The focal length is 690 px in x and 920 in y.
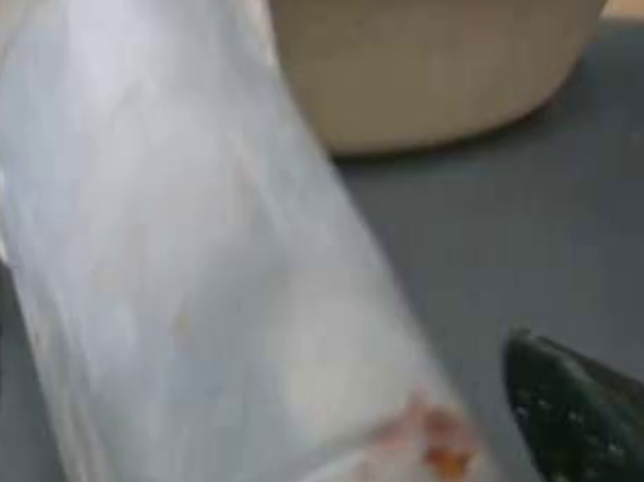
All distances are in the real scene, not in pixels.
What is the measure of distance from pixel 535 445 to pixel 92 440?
0.244 feet

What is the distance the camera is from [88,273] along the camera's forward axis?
0.385 feet

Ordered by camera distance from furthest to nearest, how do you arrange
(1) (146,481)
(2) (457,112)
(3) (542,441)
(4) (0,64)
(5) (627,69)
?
1. (5) (627,69)
2. (2) (457,112)
3. (4) (0,64)
4. (3) (542,441)
5. (1) (146,481)

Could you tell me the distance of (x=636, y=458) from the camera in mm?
99

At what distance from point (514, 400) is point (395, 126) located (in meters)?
0.16

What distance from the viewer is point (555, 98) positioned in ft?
1.10

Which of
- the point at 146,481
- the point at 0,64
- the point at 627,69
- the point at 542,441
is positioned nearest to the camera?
the point at 146,481

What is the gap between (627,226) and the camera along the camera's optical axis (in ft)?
0.80

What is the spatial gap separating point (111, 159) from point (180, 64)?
0.02 meters

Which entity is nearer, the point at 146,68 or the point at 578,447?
the point at 578,447

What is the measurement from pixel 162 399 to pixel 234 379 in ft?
0.04

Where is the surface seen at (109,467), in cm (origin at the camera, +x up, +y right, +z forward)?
(-2.6, -3.3, 10.0)

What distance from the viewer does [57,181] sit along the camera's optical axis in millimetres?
132

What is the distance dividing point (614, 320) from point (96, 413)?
6.05 inches

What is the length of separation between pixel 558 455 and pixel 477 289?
4.07 inches

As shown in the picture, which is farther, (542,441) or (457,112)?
(457,112)

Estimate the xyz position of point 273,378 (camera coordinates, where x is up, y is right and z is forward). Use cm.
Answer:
(-1.4, -0.7, 9.4)

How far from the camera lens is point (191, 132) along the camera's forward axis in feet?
0.42

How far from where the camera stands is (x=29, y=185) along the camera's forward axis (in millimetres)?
138

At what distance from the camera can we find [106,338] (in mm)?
109

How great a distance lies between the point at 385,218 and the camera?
0.833 ft

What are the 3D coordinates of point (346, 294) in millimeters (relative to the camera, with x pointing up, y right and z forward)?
(-6, 3, 105)

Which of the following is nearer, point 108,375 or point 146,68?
point 108,375
